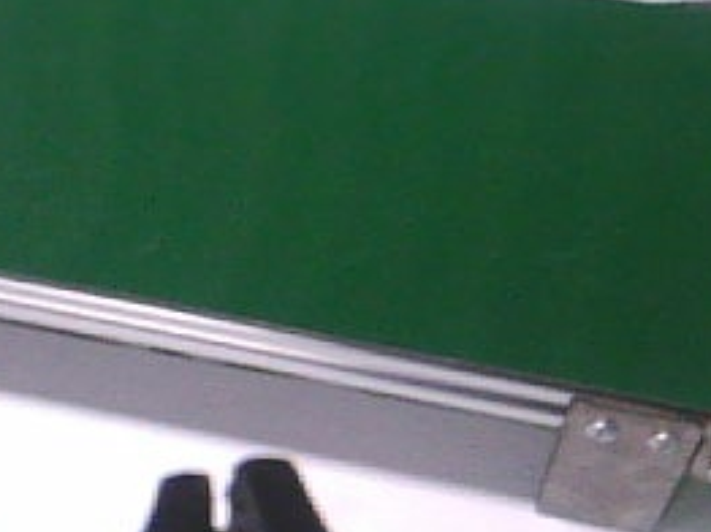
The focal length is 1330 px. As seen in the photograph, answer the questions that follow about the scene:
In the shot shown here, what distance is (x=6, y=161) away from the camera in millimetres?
384

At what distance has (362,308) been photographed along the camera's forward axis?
0.364 meters

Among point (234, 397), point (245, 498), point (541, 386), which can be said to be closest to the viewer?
point (245, 498)

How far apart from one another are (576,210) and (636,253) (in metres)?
0.021

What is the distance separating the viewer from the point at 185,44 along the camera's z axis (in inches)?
16.31

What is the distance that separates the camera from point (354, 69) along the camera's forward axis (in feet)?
1.354

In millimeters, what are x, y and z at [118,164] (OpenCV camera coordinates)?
(-70, -30, 387)

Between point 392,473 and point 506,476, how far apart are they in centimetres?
3.4

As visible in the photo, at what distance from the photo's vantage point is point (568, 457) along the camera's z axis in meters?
0.378

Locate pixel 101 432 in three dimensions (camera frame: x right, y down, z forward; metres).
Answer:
(-0.079, 0.052, 0.415)

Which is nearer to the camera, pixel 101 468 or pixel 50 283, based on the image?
pixel 50 283

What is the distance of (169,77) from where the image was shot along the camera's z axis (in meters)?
0.407

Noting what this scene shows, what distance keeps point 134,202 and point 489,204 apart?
0.102 meters

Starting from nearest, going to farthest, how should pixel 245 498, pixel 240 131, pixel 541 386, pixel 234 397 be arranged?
pixel 245 498, pixel 541 386, pixel 240 131, pixel 234 397

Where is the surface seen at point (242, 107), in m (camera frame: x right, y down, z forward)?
(-0.034, -0.048, 0.402)

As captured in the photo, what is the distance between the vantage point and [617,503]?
0.393 metres

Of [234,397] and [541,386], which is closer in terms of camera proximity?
[541,386]

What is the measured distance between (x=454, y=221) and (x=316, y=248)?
0.040 m

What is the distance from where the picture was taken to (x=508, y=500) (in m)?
0.411

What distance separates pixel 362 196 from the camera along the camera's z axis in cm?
38.6

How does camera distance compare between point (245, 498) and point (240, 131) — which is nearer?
point (245, 498)

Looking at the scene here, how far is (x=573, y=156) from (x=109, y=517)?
0.174 m

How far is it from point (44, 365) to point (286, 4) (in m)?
0.141
